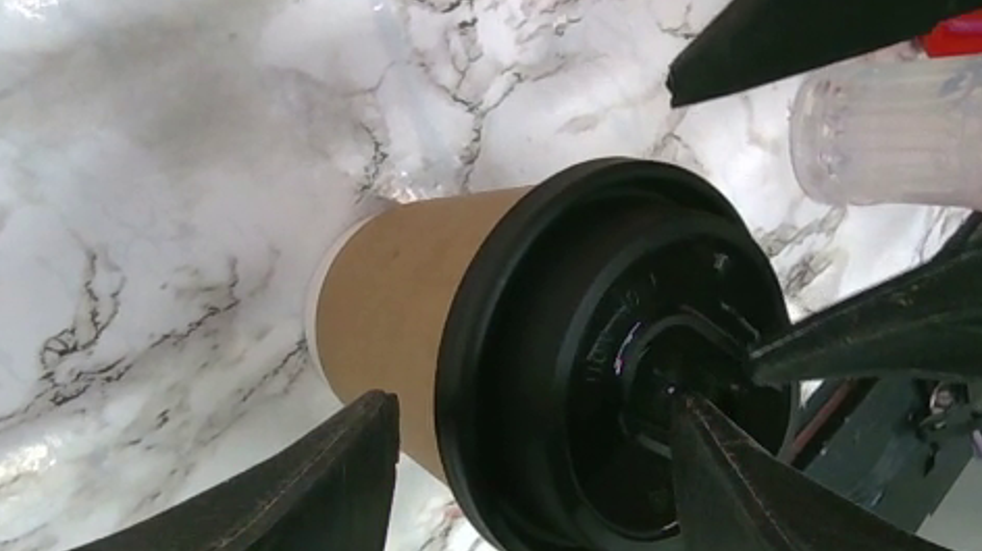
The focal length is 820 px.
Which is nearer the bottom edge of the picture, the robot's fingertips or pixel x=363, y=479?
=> pixel x=363, y=479
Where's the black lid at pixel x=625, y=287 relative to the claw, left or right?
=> right
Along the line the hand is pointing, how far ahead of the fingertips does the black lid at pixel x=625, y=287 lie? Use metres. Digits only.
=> 0.016
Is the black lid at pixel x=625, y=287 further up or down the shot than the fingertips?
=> up
